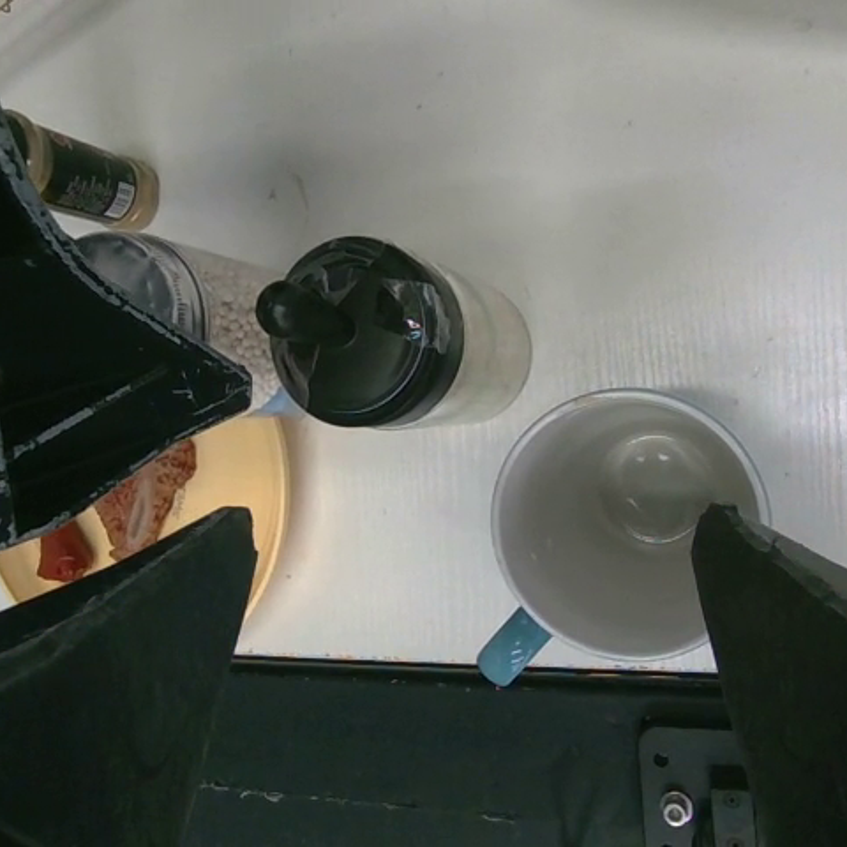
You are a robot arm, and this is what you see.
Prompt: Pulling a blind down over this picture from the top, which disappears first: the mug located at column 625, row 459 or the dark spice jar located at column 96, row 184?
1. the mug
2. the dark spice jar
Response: 2

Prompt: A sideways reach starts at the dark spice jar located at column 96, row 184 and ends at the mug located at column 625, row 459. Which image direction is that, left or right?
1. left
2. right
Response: 2

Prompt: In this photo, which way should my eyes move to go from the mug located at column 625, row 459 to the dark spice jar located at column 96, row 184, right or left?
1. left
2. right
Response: 1

